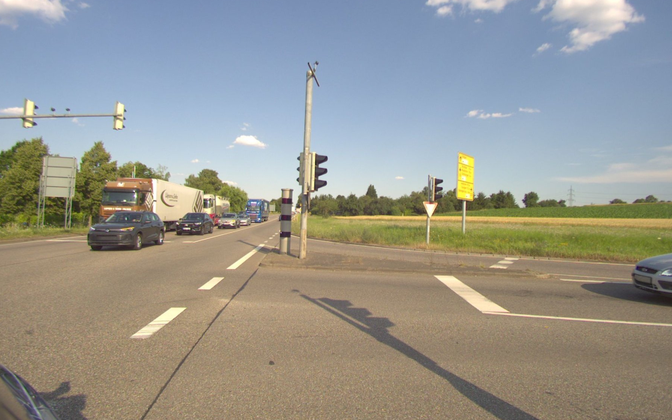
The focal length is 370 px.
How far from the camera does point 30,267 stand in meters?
10.4

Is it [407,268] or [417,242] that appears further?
[417,242]

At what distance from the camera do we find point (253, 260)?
13.3 m

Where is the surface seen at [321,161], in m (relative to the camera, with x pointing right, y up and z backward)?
(-0.45, 1.40, -11.21)

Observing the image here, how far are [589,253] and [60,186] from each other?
105 ft

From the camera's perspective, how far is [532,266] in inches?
519

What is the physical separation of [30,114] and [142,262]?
9.69 meters

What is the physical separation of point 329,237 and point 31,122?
16.4m

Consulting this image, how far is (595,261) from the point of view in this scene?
48.2ft

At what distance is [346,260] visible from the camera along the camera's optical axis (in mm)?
12897

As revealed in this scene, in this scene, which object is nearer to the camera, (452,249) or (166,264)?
(166,264)

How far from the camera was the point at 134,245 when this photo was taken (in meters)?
15.2

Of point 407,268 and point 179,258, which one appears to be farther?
point 179,258

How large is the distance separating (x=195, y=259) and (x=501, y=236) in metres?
15.2

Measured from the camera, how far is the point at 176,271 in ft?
33.8

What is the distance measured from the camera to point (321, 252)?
17.0 m

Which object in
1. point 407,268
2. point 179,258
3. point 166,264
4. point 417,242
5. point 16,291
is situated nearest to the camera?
point 16,291

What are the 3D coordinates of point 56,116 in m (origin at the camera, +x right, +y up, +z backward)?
(-11.99, 3.88, -15.60)

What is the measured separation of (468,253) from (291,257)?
8209mm

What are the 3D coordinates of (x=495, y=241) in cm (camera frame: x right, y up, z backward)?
(749, -142, -1790)

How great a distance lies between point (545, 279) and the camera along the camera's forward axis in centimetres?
999

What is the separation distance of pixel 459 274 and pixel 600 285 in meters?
3.28

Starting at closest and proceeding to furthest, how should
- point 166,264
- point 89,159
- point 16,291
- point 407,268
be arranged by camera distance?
point 16,291 < point 407,268 < point 166,264 < point 89,159
